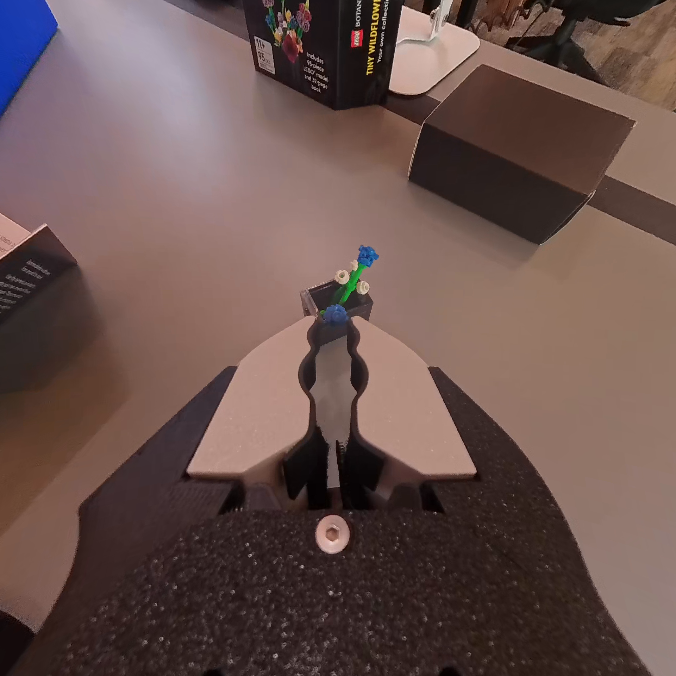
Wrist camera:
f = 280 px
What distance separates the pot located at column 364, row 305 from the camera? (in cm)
16.0cm
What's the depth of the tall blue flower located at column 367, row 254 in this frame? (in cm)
14.4cm
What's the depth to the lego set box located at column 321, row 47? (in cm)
24.7cm
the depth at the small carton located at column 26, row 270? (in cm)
14.4cm
